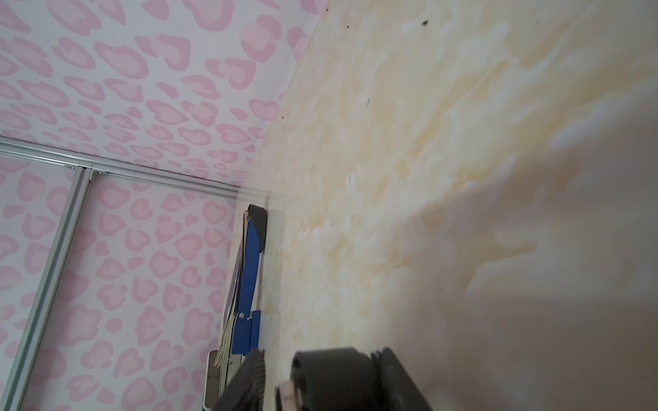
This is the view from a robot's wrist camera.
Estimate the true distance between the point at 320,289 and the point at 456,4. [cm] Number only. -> 17.0
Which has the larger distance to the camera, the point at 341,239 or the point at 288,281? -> point at 288,281
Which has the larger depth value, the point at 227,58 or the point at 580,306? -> point at 227,58
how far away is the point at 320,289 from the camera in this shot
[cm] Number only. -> 19.6
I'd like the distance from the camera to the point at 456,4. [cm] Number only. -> 12.1
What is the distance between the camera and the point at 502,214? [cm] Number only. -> 8.7
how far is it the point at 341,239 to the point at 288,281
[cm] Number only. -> 10.5
